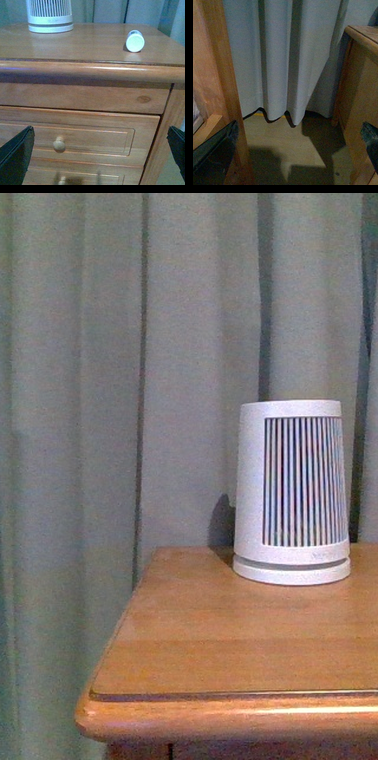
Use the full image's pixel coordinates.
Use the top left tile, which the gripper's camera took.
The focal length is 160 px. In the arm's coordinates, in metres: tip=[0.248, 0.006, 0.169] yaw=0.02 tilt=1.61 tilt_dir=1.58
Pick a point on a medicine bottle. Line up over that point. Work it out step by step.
Medicine bottle: at (135, 41)
Going straight down, the gripper lands at: (99, 149)
Gap right in the picture ≈ 0.073 m
Gap up in the picture ≈ 0.202 m
Picture right, in the arm's axes = (cos(yaw), sin(yaw)) = (cos(0.02), sin(0.02)) = (1.000, 0.020)
Picture up, in the arm's axes = (-sin(yaw), cos(yaw)) = (-0.020, 1.000)
Move = gap right × picture right + gap up × picture up = 0.073 × (1.000, 0.020) + 0.202 × (-0.020, 1.000) = (0.069, 0.203) m
Goal = tip + move = (0.248, 0.006) + (0.069, 0.203) = (0.317, 0.209) m
Length of the move = √(0.069² + 0.203²) = 0.214 m
Already lined up (within 0.02 m)? 0.214 ≥ 0.02, so no
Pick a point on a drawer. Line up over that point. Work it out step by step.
Drawer: at (62, 130)
Going straight down, the gripper lands at: (99, 149)
Gap right in the picture ≈ -0.058 m
Gap up in the picture ≈ 0.172 m
Picture right, in the arm's axes = (cos(yaw), sin(yaw)) = (cos(0.02), sin(0.02)) = (1.000, 0.020)
Picture up, in the arm's axes = (-sin(yaw), cos(yaw)) = (-0.020, 1.000)
Move = gap right × picture right + gap up × picture up = -0.058 × (1.000, 0.020) + 0.172 × (-0.020, 1.000) = (-0.061, 0.171) m
Goal = tip + move = (0.248, 0.006) + (-0.061, 0.171) = (0.187, 0.177) m
Length of the move = √((-0.061)² + 0.171²) = 0.182 m
Already lined up (within 0.02 m)? 0.182 ≥ 0.02, so no
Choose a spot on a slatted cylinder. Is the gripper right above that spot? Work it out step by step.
Slatted cylinder: at (49, 12)
Going straight down, the gripper lands at: (99, 149)
Gap right in the picture ≈ -0.099 m
Gap up in the picture ≈ 0.385 m
Picture right, in the arm's axes = (cos(yaw), sin(yaw)) = (cos(0.02), sin(0.02)) = (1.000, 0.020)
Picture up, in the arm's axes = (-sin(yaw), cos(yaw)) = (-0.020, 1.000)
Move = gap right × picture right + gap up × picture up = -0.099 × (1.000, 0.020) + 0.385 × (-0.020, 1.000) = (-0.107, 0.383) m
Goal = tip + move = (0.248, 0.006) + (-0.107, 0.383) = (0.141, 0.389) m
Length of the move = √((-0.107)² + 0.383²) = 0.398 m
Lined up (within 0.02 m)? 0.398 ≥ 0.02, so no
